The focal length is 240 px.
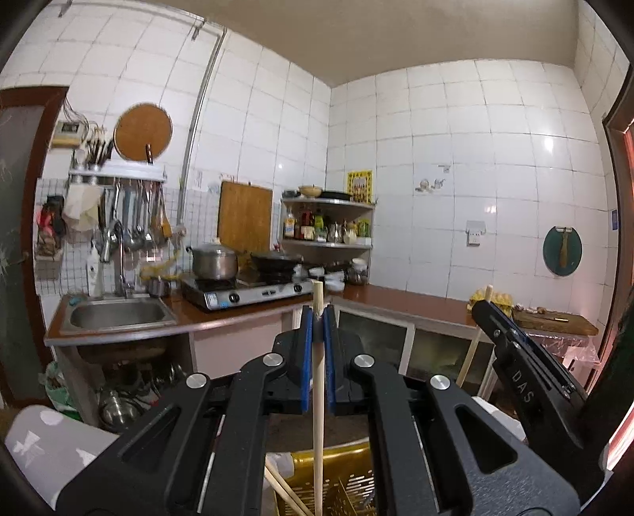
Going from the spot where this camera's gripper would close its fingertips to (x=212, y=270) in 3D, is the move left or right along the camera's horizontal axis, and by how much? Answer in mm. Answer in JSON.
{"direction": "left", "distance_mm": 501}

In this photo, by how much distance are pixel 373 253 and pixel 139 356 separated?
174.8cm

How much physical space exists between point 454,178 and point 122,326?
2064 mm

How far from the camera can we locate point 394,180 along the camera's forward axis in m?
1.827

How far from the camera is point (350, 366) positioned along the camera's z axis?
0.250 ft

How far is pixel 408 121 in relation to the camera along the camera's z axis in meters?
1.713

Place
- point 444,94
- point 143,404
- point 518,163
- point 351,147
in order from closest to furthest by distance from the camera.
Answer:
point 143,404, point 518,163, point 444,94, point 351,147

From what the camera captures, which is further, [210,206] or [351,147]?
[351,147]

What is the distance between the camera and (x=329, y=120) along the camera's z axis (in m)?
2.229

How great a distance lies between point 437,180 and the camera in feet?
5.258

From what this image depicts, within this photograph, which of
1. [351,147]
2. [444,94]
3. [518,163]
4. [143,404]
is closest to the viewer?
[143,404]

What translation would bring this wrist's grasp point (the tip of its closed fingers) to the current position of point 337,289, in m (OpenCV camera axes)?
(0.136, 0.209, 1.483)

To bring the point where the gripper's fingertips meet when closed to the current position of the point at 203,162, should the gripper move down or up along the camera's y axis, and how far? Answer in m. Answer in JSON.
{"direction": "up", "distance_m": 0.596}

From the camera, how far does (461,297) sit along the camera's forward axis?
4.908 feet

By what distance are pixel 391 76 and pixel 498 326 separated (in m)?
2.411

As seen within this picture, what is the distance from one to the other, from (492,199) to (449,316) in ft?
2.922

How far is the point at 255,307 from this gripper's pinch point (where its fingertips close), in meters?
1.071

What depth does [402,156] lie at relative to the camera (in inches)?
69.83

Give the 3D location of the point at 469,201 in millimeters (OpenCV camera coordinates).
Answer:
(1070, -359, 1455)

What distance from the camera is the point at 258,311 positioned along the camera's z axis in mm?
1098

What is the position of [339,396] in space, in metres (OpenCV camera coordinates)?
(0.007, 0.044, 0.065)

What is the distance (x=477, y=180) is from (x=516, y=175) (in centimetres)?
31.9

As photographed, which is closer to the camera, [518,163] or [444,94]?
[518,163]

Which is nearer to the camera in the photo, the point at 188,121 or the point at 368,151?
the point at 188,121

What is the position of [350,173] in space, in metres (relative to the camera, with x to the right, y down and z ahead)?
(0.295, -0.703, 2.093)

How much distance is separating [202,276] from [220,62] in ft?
4.869

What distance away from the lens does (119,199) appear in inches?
36.74
